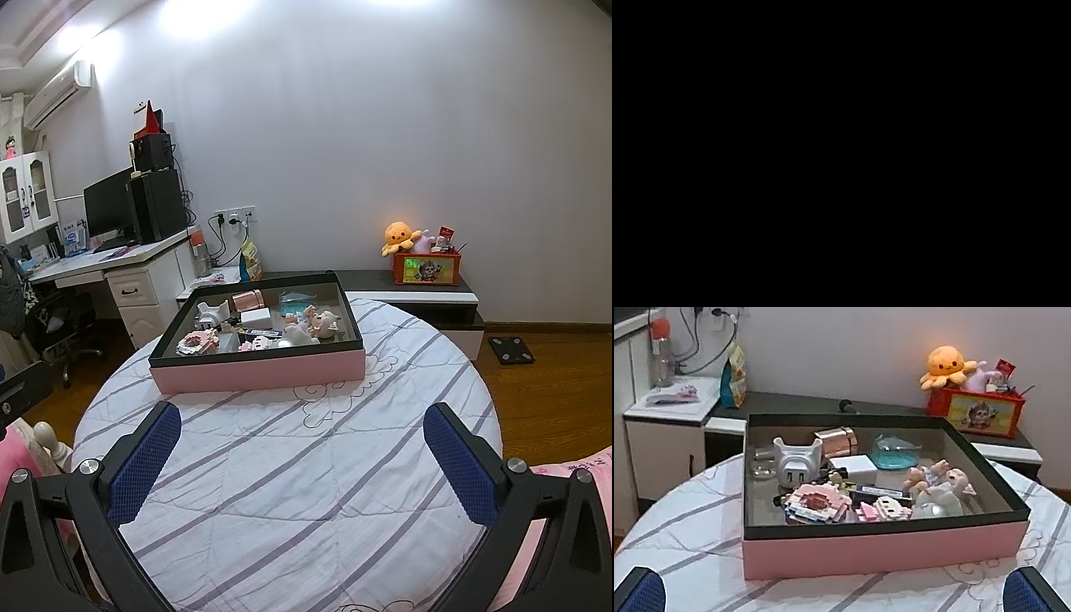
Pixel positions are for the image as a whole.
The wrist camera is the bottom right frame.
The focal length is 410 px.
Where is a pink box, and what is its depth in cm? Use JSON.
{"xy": [884, 547], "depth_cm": 35.4}
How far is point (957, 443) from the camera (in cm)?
53.3
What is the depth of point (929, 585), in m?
0.358
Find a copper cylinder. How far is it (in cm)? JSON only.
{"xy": [835, 440], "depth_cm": 51.0}
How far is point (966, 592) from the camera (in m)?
0.350
